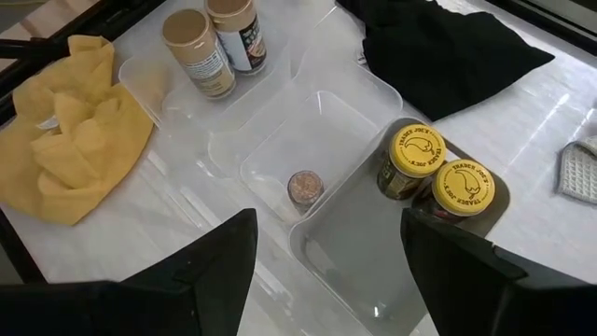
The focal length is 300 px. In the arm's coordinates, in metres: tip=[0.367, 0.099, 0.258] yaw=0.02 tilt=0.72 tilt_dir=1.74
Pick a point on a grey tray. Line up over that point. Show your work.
Grey tray: at (359, 252)
Where the gripper would land: (343, 262)
Error right in the picture ≈ 0.019 m
Error up in the picture ≈ 0.012 m
Picture right, in the arm's axes = (cos(yaw), sin(yaw)) = (cos(0.02), sin(0.02)) = (1.000, 0.020)
Picture up, in the arm's axes = (-sin(yaw), cos(yaw)) = (-0.020, 1.000)
Move = error right × picture right + error up × picture up = 0.019 × (1.000, 0.020) + 0.012 × (-0.020, 1.000) = (0.019, 0.012) m
Goal = tip + move = (0.367, 0.099) + (0.019, 0.012) = (0.386, 0.111) m
Length of the move = √(0.019² + 0.012²) = 0.022 m
Lined up to begin with (within 0.02 m)? 0.022 ≥ 0.02, so no
